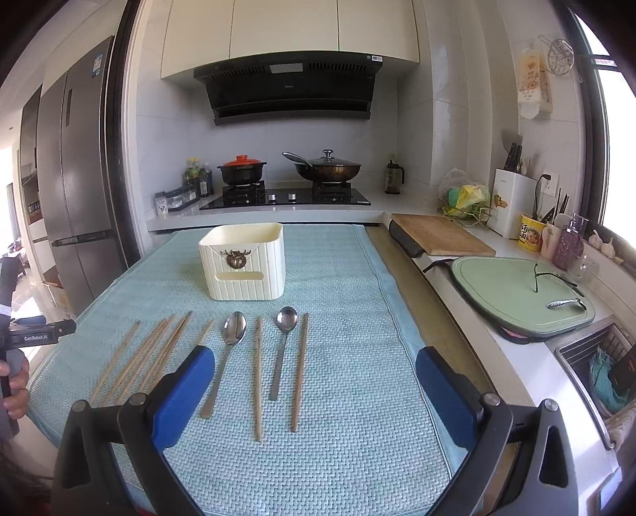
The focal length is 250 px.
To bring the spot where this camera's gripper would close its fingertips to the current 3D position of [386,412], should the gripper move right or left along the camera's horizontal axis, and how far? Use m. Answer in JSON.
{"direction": "right", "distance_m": 0.090}

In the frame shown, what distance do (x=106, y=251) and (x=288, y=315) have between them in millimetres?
1108

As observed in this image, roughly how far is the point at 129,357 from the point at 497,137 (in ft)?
4.158

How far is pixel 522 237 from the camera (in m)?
0.610

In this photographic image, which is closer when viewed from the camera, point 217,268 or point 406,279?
point 217,268

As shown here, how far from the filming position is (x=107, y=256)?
897 mm

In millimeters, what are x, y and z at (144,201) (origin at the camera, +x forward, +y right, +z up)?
(854, -749, 324)

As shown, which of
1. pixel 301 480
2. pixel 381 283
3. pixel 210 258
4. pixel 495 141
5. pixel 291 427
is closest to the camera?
pixel 301 480

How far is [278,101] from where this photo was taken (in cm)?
103.1

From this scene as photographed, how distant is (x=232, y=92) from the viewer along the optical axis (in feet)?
3.125

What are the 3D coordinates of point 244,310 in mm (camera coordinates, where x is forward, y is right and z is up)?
(451, -133, -69)

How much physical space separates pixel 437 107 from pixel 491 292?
84.2 centimetres

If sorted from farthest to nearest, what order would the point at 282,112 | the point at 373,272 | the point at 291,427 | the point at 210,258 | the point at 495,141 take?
the point at 282,112
the point at 495,141
the point at 373,272
the point at 210,258
the point at 291,427

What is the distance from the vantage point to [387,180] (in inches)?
49.26

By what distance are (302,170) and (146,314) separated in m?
0.880

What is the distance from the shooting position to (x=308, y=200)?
1.014 meters

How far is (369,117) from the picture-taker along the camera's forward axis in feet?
3.635

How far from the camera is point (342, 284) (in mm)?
534

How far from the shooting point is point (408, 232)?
639 mm

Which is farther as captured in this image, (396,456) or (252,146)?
(252,146)

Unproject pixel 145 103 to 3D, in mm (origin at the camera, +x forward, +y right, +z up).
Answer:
(686, -754, 770)

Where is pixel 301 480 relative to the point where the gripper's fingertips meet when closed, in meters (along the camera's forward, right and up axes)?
(0.056, -0.015, -0.175)

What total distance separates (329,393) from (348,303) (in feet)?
0.688

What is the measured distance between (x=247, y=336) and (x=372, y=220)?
0.679 metres

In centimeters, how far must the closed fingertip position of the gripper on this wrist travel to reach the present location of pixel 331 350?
24.5

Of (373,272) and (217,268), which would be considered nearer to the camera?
(217,268)

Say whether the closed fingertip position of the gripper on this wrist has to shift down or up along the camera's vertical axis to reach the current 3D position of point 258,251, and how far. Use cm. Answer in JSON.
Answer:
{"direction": "up", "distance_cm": 7.8}
